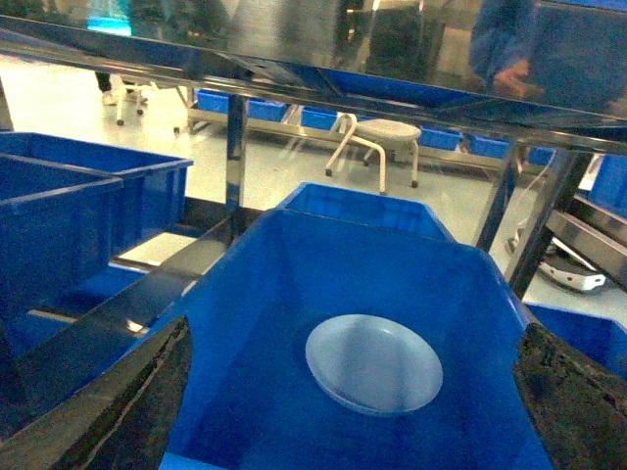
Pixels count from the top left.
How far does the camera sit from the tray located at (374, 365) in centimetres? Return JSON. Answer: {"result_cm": 54.5}
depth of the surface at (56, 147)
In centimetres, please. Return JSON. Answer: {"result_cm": 108.9}
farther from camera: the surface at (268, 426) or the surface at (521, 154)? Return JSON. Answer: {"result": "surface at (521, 154)"}
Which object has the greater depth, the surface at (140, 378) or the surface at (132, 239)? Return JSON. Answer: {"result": "surface at (132, 239)"}
